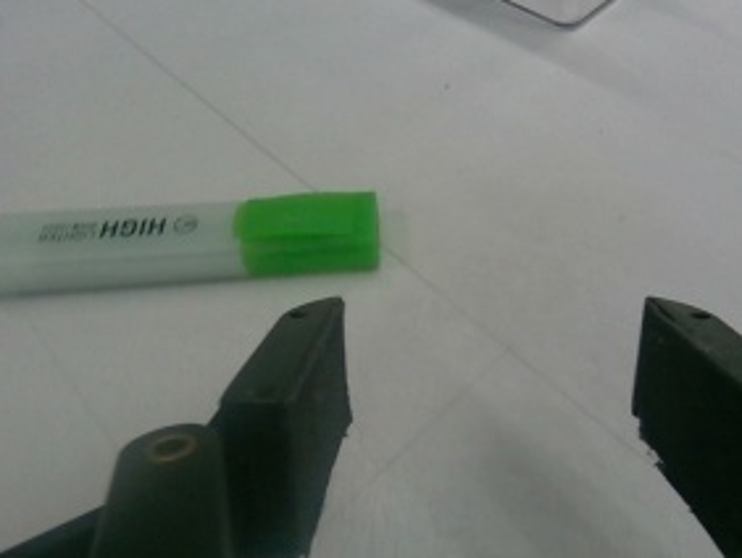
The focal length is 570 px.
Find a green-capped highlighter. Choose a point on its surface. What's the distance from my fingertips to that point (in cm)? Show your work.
Where the fingertips would meet: pixel (486, 340), depth ≈ 11.2 cm
Green-capped highlighter: pixel (40, 251), depth ≈ 16.5 cm
Ahead = object depth − fingertip depth = 16.5 − 11.2 = 5.3 cm
Right of the fingertips ≈ -12.5 cm
Down from the fingertips ≈ -2.3 cm
Straight-line distance = √(ahead² + right² + down²) = √(5.3² + (-12.5)² + (-2.3)²) = 13.8 cm
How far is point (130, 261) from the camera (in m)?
0.166
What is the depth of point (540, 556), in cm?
13.3
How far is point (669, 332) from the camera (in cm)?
8.8
